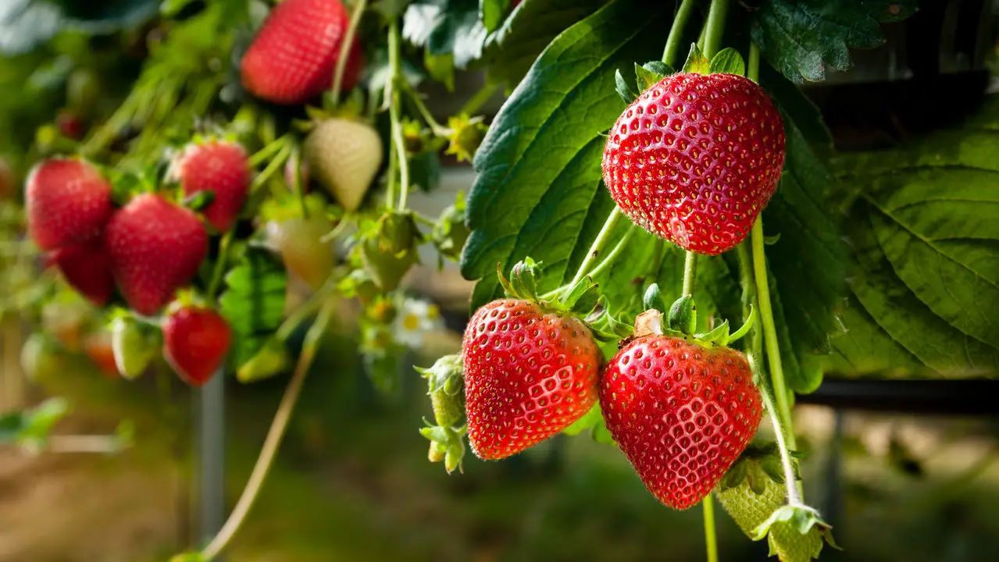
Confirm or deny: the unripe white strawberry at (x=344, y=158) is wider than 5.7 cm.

no

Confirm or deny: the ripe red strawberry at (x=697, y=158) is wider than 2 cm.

yes

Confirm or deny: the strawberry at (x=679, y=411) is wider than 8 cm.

no

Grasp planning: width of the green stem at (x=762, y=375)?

0.2 cm

